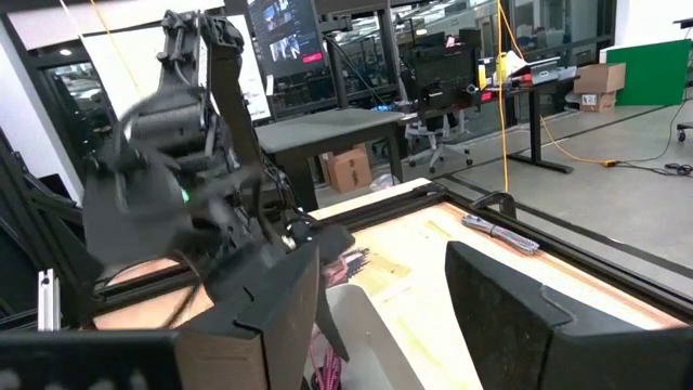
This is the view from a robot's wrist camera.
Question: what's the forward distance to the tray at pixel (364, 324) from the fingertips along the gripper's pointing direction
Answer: The forward distance from the fingertips along the gripper's axis to the tray at pixel (364, 324) is 9.1 in.

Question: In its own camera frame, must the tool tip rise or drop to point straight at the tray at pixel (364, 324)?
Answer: In my own camera frame, to point at the tray at pixel (364, 324) I have to go down.

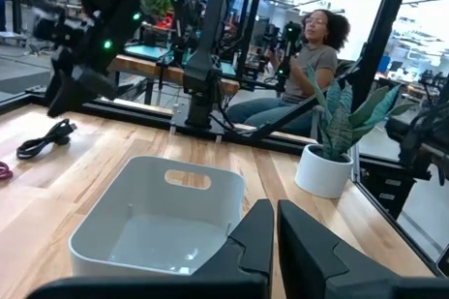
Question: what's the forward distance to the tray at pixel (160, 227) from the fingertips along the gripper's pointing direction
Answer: The forward distance from the fingertips along the gripper's axis to the tray at pixel (160, 227) is 9.5 in.

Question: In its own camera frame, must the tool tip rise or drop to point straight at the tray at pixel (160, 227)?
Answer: In my own camera frame, to point at the tray at pixel (160, 227) I have to go down.

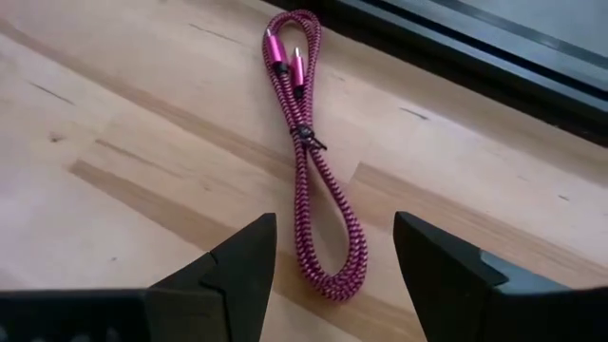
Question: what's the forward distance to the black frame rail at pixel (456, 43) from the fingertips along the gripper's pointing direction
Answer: The forward distance from the fingertips along the gripper's axis to the black frame rail at pixel (456, 43) is 3.4 in.

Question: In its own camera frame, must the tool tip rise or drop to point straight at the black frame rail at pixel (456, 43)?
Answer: In my own camera frame, to point at the black frame rail at pixel (456, 43) I have to go up.

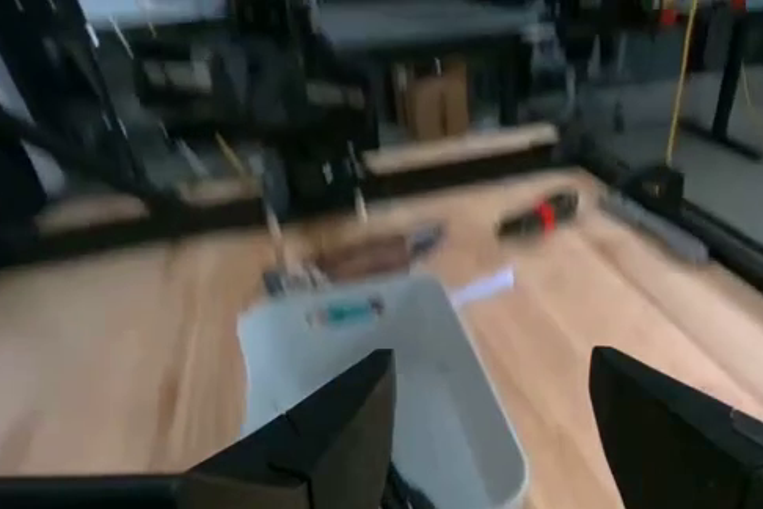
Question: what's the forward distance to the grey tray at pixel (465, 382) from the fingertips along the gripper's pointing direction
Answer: The forward distance from the fingertips along the gripper's axis to the grey tray at pixel (465, 382) is 7.4 in.

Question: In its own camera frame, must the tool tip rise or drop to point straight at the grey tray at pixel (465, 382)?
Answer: In my own camera frame, to point at the grey tray at pixel (465, 382) I have to go down.

